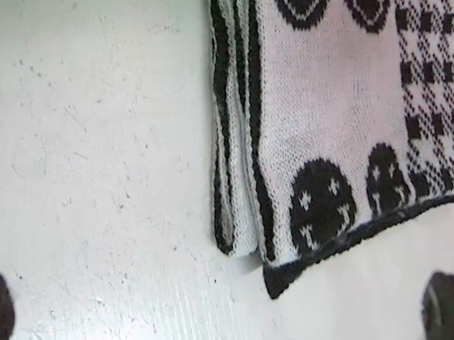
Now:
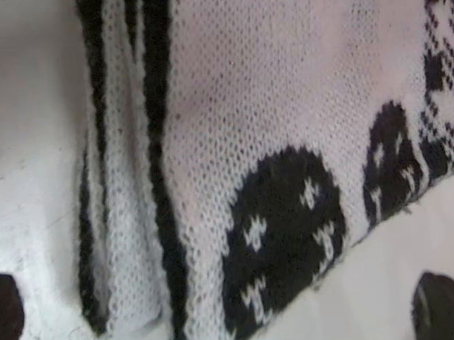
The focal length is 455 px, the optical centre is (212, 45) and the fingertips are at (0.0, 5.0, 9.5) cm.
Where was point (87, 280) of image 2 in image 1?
[219, 228]
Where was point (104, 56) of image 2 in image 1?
[227, 110]
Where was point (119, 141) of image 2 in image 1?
[236, 151]
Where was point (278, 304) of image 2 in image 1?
[319, 239]
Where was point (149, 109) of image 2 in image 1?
[252, 133]
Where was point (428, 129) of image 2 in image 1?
[413, 164]
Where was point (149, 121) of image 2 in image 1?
[252, 139]
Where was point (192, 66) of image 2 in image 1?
[271, 112]
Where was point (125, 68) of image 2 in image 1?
[238, 115]
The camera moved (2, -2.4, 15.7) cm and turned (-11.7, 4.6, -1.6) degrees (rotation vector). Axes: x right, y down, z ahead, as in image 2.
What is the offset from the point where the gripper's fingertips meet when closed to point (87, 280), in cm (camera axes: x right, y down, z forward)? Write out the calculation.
In image 1: (219, 228)
Lens distortion: small
Without the rotation = (219, 228) rotated by (11.7, -4.6, 1.6) degrees = (179, 127)
Shift in y = 127 - 280 = -153 px
Pixels from centre = 127 - 45 = 82 px
Depth = (focal length * move down - pixels from centre * move ahead) / shift = (455 * (-2.4) - 82 * 15.7) / (-153) = (-1092 - 1287.4) / (-153) = -2379.4 / (-153) = 15.6 cm
Right of the camera ≈ -4.3 cm
Down from the camera ≈ 7.6 cm
Offset = (right, down, depth) - fingertips = (-4.3, 7.6, 15.6) - (0.0, 5.0, 9.5) = (-4.3, 2.6, 6.1) cm
Would the fingertips close on that exact spot? no
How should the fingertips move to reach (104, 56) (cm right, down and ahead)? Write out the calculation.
In image 1: (227, 110)
Lens distortion: small
Without the rotation = (227, 110) rotated by (11.7, -4.6, 1.6) degrees = (190, 16)
Shift in x = 190 - 104 = 86 px
Pixels from centre = 190 - 212 = -22 px
Depth = (focal length * move right - pixels from centre * move ahead) / shift = (455 * 2 - (-22) * 15.7) / 86 = (910 - (-345.4)) / 86 = 1255.4 / 86 = 14.6 cm
Right of the camera = (x - centre x) * depth / focal length = (104 - 212) * 14.6 / 455 = -3.5 cm
Down from the camera = (y - centre y) * depth / focal length = (56 - 45) * 14.6 / 455 = 0.4 cm
Offset = (right, down, depth) - fingertips = (-3.5, 0.4, 14.6) - (0.0, 5.0, 9.5) = (-3.5, -4.6, 5.1) cm
Would the fingertips close on that exact spot? no
